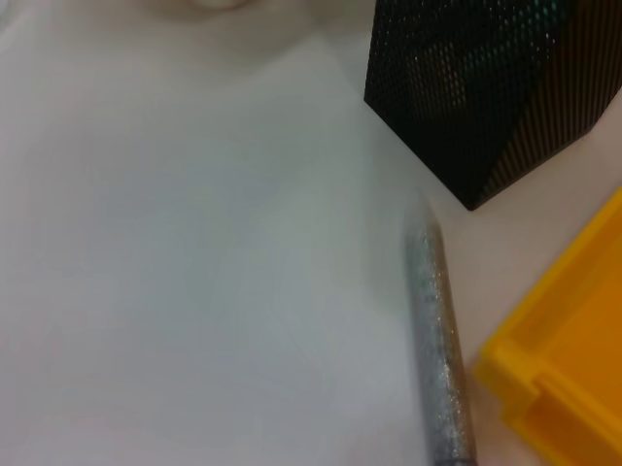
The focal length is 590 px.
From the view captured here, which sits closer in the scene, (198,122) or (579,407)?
(579,407)

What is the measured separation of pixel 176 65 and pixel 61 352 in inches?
5.26

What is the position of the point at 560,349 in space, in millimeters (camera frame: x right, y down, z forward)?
(85, 41, 208)

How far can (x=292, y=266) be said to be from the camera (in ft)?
0.725

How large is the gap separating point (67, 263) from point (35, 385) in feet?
0.149

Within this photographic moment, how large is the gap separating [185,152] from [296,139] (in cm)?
4.7

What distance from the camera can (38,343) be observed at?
0.207 m

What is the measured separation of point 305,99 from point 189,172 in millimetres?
61

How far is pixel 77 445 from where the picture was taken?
0.192 metres

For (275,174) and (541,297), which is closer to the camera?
(541,297)

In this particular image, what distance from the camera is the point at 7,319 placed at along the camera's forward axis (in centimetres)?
21.1

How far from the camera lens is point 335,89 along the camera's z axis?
10.23 inches

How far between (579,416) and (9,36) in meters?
0.277

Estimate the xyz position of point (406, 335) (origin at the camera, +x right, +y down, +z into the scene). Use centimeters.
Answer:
(3.2, 3.6, 20.9)

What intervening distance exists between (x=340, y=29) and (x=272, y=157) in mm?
78

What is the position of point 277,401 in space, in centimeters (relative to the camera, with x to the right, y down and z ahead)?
(-1.3, 5.6, 19.9)

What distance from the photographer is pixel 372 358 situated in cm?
20.5

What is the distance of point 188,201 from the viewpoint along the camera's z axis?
0.234m

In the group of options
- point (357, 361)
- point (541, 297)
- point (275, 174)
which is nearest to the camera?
point (541, 297)

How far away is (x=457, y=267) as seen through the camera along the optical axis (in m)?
0.221

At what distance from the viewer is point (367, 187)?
23.7cm

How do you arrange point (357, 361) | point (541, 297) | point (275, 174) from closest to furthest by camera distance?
1. point (541, 297)
2. point (357, 361)
3. point (275, 174)

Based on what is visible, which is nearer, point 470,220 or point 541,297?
point 541,297
